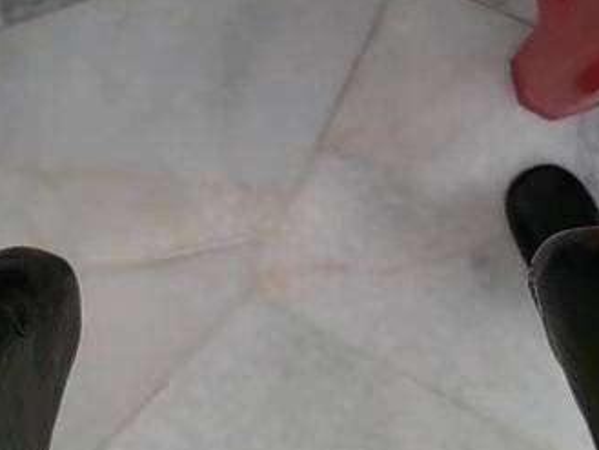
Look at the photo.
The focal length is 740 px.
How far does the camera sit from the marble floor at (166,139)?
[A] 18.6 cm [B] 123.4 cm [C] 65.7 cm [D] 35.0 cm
C
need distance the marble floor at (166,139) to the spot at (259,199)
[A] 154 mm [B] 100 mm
B
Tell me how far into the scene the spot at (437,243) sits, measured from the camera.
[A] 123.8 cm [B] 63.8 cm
B
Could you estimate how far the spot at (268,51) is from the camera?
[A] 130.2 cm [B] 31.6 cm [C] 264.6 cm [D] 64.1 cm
D
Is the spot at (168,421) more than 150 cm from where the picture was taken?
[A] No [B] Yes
A
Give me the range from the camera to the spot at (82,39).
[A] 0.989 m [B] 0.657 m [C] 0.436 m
B
